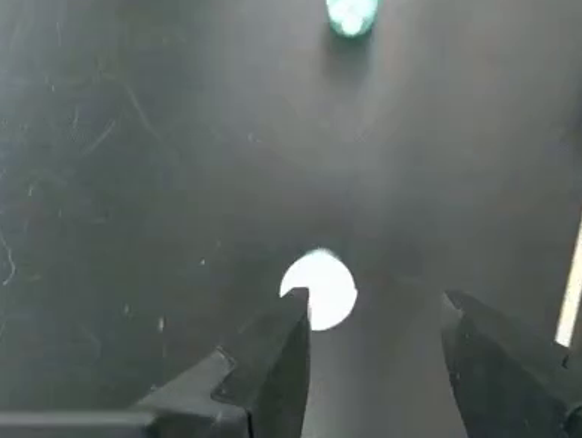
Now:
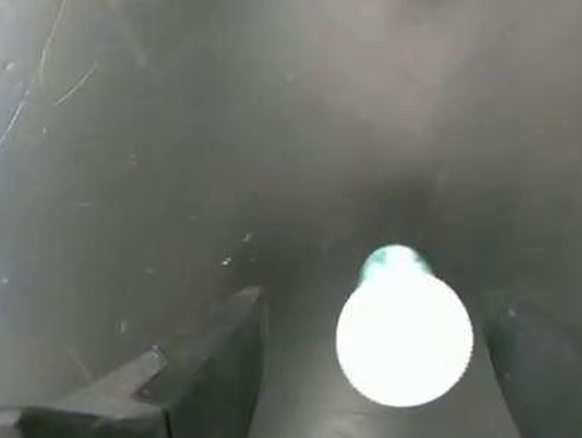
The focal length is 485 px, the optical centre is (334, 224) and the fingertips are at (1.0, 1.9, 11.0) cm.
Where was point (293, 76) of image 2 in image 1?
[251, 136]
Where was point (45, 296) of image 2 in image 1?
[67, 291]
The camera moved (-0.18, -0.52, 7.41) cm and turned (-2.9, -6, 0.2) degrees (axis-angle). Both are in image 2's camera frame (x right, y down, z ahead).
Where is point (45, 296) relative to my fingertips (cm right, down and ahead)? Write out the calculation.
Match in image 1: (67, 291)
Lens distortion: small
With the camera's turn undone = (67, 291) rotated by (2.9, 6, -0.2) degrees = (131, 264)
Disparity in x = 131 - 45 = 86 px
Pixels from centre = 131 - 334 = -203 px
Depth = (focal length * move right - pixels from centre * move ahead) / disparity = (485 * (-0.18) - (-203) * 7.41) / 86 = (-87.3 - (-1504.23)) / 86 = 1416.93 / 86 = 16.5 cm
Right of the camera = (x - centre x) * depth / focal length = (45 - 334) * 16.5 / 485 = -9.8 cm
Down from the camera = (y - centre y) * depth / focal length = (296 - 224) * 16.5 / 485 = 2.4 cm
From the fingertips = (right, down, depth) - fingertips = (-9.8, 2.4, 16.5) - (1.0, 1.9, 11.0) = (-10.8, 0.5, 5.5) cm
Would the fingertips close on that exact spot? no
